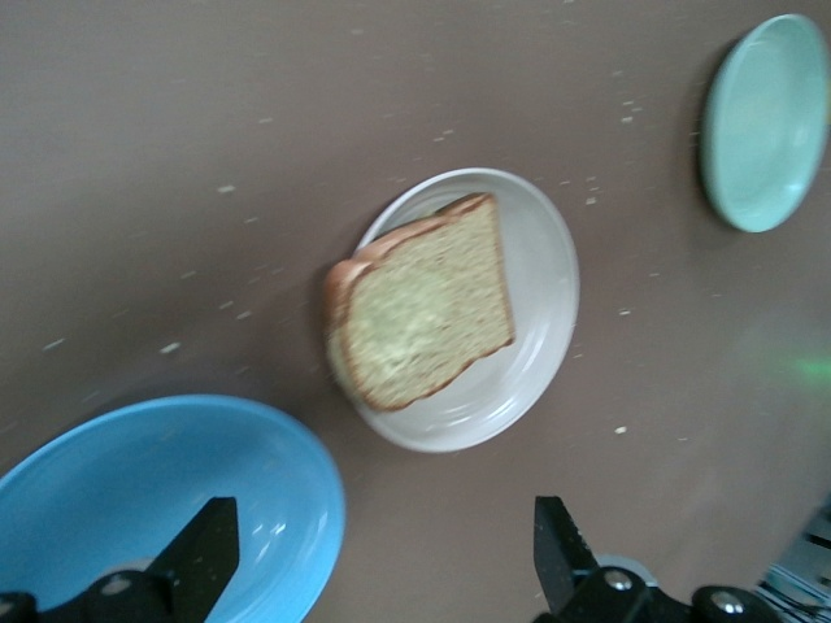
Camera view: the blue plate seen at <96, 502> left or right of the gripper? Left.
Determine the left-right offset of the slice from the fingertips. Measure in millimeters. 8 millimeters to the right.
Going 66 millimeters along the direction the fingers point: short of the slice still? Yes.
I'd like to know the vertical offset, gripper frame, from my fingers' line to the slice. Measure in millimeters. 56 millimeters up.
What is the depth gap between the gripper fingertips and the blue plate seen at <96, 502>, along the approach direction only? Measure in millimeters. 102 millimeters.
